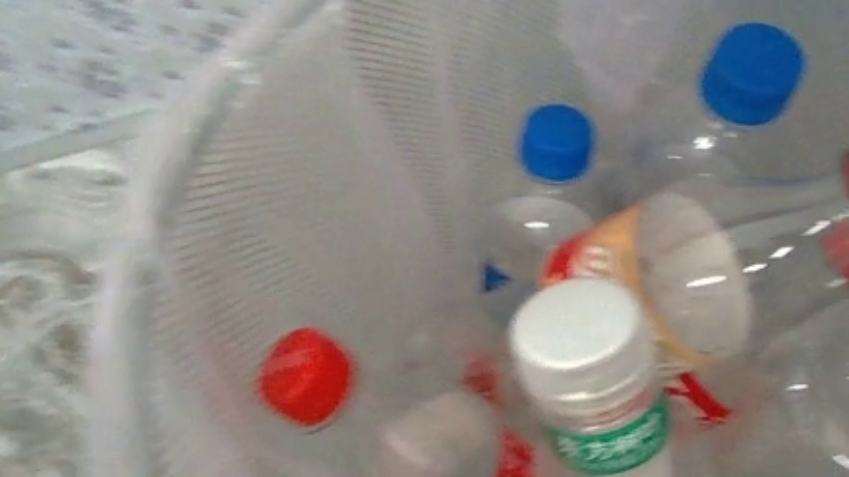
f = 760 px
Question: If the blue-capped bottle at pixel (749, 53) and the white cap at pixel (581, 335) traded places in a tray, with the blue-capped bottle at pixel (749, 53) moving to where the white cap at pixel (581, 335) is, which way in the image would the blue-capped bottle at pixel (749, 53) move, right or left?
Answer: Left

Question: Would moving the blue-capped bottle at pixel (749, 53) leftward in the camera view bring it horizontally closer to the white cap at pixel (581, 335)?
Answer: Yes

